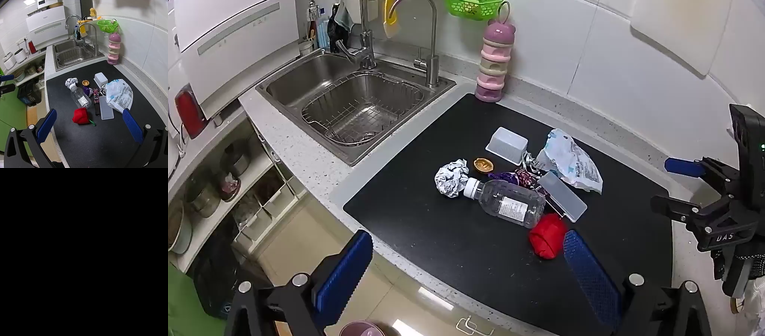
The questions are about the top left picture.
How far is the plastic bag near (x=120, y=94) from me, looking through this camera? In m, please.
0.288 m
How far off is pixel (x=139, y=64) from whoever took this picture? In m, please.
0.366 m
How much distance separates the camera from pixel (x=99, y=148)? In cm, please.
20.9 cm
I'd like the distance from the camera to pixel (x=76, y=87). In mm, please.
351 mm
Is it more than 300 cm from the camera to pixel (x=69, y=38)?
no
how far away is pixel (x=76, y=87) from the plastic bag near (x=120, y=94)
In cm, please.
18.9 cm
